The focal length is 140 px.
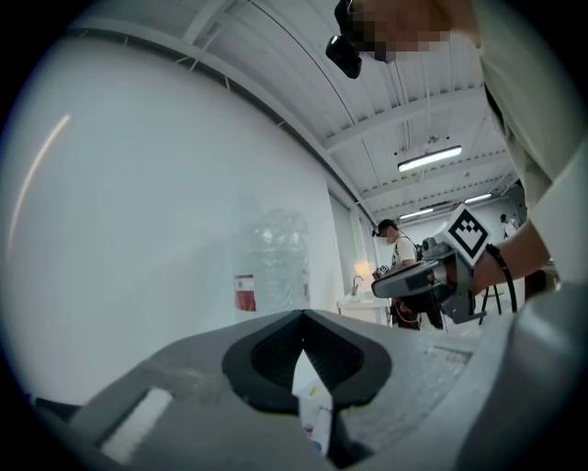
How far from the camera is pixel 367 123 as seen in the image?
4.236 feet

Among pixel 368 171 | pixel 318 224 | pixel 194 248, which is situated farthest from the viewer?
pixel 368 171

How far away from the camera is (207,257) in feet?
1.82

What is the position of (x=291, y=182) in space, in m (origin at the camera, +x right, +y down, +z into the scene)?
(-0.039, -0.496, 1.214)

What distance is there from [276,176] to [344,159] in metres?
1.54

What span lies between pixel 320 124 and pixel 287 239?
174.0 centimetres

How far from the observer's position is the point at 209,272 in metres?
0.55

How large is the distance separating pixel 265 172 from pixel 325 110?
113.6 centimetres

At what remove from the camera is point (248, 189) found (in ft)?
2.70

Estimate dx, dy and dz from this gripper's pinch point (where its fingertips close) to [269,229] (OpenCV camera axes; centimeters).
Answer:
(-8.5, -7.6, 29.0)

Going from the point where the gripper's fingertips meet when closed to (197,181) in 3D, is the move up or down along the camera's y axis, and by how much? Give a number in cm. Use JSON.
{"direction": "up", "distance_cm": 32.9}

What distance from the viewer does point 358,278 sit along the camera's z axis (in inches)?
66.32

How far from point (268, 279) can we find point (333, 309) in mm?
1163

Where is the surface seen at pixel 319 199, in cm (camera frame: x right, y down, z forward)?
(27.2, -44.4, 157.9)

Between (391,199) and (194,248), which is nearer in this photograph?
(194,248)

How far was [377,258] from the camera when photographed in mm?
3812

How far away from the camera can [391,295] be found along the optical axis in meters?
0.15

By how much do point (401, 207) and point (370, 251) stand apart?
5.871ft

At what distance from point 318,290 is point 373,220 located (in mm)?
3902

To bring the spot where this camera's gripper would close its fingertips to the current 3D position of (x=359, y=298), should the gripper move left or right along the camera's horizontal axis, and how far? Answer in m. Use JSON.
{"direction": "right", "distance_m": 0.703}

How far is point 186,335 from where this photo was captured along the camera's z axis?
15.55 inches

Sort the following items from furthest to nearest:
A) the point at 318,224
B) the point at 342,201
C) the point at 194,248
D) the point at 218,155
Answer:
the point at 342,201
the point at 318,224
the point at 218,155
the point at 194,248

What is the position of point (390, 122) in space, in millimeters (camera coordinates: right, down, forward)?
(1080, -1316, 1147)

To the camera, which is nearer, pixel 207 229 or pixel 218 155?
pixel 207 229

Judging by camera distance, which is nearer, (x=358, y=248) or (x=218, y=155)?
(x=218, y=155)

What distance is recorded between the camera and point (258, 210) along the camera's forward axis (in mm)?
851

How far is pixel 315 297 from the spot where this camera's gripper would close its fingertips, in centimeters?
107.9
